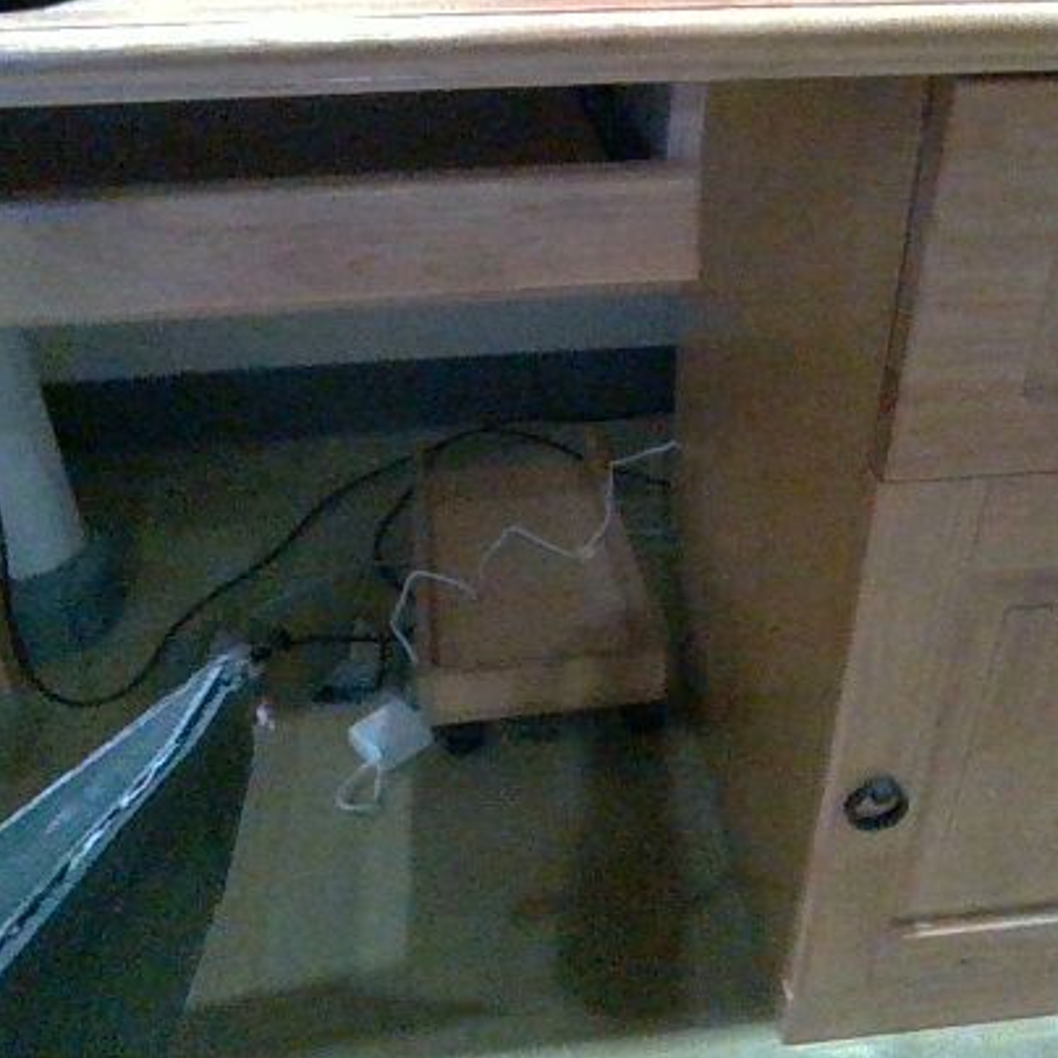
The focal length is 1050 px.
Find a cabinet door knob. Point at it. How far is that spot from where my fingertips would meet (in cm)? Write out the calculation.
Where the fingertips would meet: at (666, 699), depth ≈ 10.0 cm
Cabinet door knob: at (873, 802), depth ≈ 65.8 cm
Ahead = object depth - fingertip depth = 65.8 - 10.0 = 55.8 cm
Right of the fingertips ≈ 17.5 cm
Down from the fingertips ≈ 19.1 cm
Distance = sqrt(ahead^2 + right^2 + down^2) = sqrt(55.8^2 + 17.5^2 + 19.1^2) = 61.5 cm
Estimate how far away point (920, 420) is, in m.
0.503
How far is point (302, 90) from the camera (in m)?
0.370
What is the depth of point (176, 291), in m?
0.395
